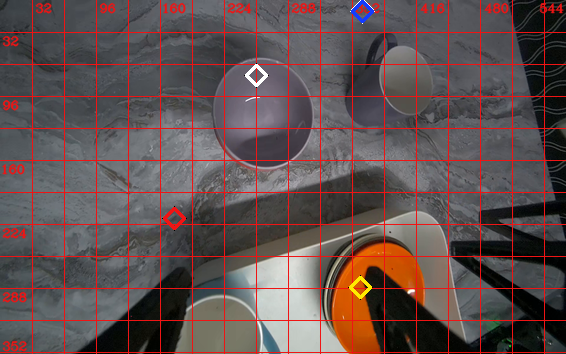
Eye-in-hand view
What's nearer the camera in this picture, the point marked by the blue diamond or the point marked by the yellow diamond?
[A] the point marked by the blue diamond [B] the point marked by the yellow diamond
B
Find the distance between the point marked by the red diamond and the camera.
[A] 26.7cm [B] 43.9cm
A
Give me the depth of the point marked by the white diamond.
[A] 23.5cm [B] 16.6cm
A
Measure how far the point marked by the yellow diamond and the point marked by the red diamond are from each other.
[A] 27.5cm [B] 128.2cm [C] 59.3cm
A
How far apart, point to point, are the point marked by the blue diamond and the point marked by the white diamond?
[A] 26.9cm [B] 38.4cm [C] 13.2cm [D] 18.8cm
A
